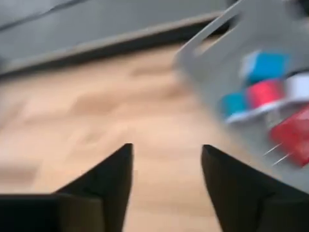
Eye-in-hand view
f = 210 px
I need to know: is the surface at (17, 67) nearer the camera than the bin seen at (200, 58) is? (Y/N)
N

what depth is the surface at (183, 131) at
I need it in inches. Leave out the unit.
11.6

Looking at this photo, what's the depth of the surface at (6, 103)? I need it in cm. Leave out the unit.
45.7

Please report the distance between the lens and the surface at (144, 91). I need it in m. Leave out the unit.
0.339

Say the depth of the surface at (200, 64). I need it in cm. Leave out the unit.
27.9

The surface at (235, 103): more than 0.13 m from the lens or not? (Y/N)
Y

